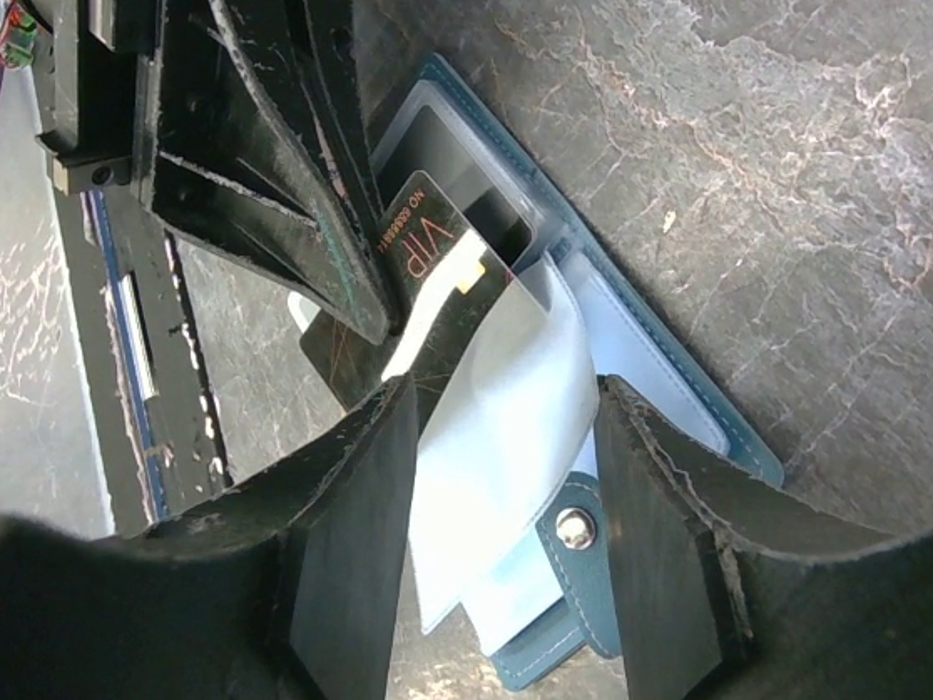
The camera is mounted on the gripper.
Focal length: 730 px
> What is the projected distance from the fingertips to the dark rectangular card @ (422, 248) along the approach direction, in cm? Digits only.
5.1
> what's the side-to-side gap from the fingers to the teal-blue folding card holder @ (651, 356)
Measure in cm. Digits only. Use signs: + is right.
3.5
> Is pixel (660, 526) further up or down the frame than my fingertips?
down
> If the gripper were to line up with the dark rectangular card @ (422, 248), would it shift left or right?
left
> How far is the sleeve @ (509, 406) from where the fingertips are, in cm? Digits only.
2.4
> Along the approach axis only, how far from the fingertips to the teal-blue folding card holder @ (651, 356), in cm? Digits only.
1.8
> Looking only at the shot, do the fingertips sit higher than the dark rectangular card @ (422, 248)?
no
